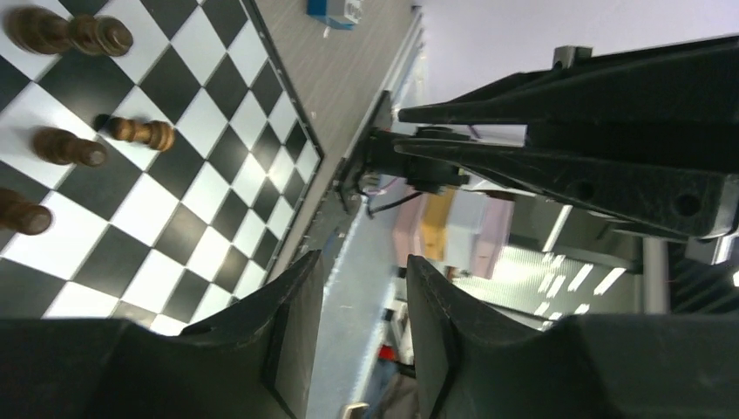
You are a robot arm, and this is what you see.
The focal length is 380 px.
**Would the centre of the photo get closer to the dark pawn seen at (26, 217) if the dark pawn were nudged slightly leftward?**
No

**Judging by the camera image, is 'the gripper is not to the left of the dark brown wooden chessman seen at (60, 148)' false or true?**
True

